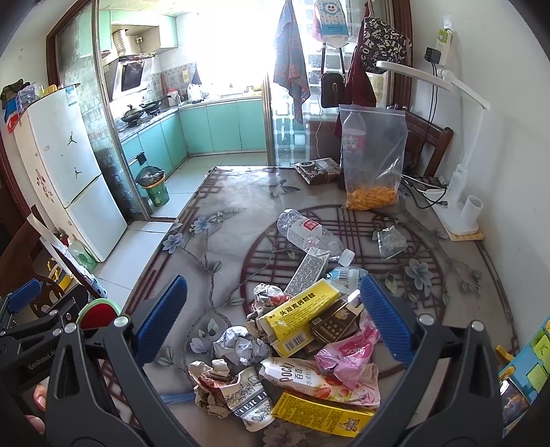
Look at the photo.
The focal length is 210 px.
What depth would a depth sensor at the camera report for point (248, 84) (meters)?
Answer:
2.50 meters
Give me the depth of point (350, 65). Report lengths in meters.
Answer:
0.78 meters
Is point (183, 136) further back in the scene than point (411, 293)?
Answer:
yep
Estimate, in the real 3D scene, the distance from point (350, 65) to point (215, 40). Report lengths in meters.
Answer:
2.54 meters
How far from the camera would you say point (143, 123) is (meters)?
Answer:
1.90 meters
How far back from the lens is point (187, 191) (meters)?
Answer:
2.13 meters
How much is the distance from point (143, 123) to point (411, 293) (meters)?
Answer:
2.63 meters
